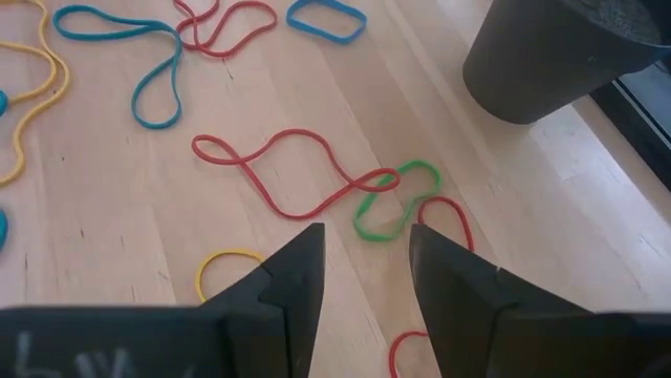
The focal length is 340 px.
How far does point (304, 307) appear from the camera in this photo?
0.074m

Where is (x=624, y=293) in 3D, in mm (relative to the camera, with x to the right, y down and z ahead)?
(200, 73, 233)

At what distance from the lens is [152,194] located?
0.616 feet

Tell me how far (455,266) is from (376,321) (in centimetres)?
12.4

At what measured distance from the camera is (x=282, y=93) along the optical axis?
0.239 meters

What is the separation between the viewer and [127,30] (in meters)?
0.228

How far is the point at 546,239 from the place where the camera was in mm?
238

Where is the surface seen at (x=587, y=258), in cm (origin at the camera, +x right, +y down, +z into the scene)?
(17.9, 5.1, 23.9)

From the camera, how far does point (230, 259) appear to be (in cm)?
18.2

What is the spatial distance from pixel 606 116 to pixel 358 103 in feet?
0.808

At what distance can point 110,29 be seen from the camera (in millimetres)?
229

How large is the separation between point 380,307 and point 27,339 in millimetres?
174

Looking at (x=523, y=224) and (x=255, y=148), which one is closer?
(x=255, y=148)

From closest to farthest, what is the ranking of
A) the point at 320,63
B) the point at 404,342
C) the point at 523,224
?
1. the point at 404,342
2. the point at 523,224
3. the point at 320,63

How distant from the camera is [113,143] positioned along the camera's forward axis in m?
0.195

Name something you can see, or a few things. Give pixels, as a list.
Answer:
- long red band [283,167]

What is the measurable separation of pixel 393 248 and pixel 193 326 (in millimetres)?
183

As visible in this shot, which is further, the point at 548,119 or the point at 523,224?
the point at 548,119
